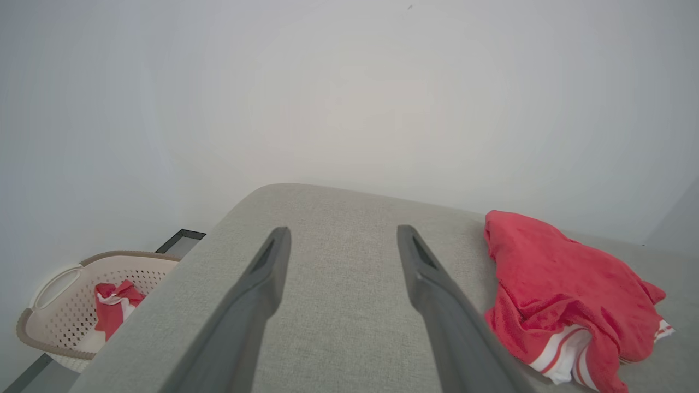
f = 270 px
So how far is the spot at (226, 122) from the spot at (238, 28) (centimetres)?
20 centimetres
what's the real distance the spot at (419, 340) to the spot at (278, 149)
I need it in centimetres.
51 centimetres
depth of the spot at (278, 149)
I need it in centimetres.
64 centimetres
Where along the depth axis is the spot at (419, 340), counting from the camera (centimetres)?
26 centimetres
